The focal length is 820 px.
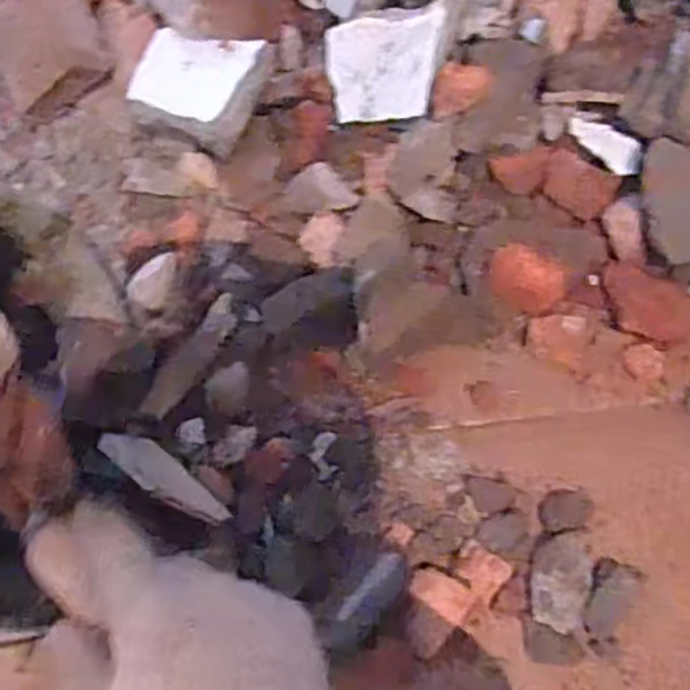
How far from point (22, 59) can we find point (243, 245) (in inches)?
9.70

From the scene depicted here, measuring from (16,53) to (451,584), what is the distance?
54.5 centimetres

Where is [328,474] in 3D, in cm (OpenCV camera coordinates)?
(-1.2, 9.5, 61.0)

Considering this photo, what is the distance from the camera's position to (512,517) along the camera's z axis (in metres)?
0.59

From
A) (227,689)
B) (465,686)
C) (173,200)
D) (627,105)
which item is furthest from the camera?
(173,200)

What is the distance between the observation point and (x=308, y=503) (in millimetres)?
597

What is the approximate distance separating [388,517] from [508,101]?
0.33 m

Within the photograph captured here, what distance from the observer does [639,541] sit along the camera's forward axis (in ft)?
1.92

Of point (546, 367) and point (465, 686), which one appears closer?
point (465, 686)

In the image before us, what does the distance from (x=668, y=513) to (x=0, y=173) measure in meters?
0.61

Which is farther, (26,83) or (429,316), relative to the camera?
(26,83)

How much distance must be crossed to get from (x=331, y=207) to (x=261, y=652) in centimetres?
38.6

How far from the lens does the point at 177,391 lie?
56.8 centimetres

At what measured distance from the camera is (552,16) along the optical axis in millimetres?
602

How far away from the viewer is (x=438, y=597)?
1.853 ft

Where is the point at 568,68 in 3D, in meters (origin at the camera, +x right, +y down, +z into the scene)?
(0.177, -0.218, 0.641)

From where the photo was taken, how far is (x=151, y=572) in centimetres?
37.5

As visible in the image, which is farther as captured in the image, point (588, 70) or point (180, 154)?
point (180, 154)

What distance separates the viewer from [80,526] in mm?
415

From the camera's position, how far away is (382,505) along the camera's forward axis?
0.60 metres

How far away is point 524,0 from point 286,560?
1.456 ft

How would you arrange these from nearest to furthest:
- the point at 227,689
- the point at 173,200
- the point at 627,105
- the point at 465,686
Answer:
the point at 227,689, the point at 465,686, the point at 627,105, the point at 173,200

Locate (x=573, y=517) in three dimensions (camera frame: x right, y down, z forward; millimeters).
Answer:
(162, 121, 591)
